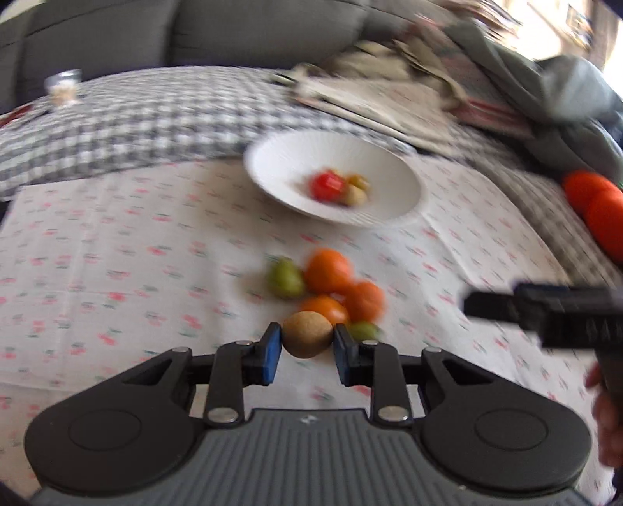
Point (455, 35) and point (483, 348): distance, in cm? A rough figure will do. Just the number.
79
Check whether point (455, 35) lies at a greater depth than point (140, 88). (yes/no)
Yes
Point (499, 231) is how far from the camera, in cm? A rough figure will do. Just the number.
36
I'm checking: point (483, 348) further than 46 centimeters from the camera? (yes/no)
No
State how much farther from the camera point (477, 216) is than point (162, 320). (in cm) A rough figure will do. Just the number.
17
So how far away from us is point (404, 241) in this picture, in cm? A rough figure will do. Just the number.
32
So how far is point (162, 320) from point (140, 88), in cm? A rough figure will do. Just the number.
50
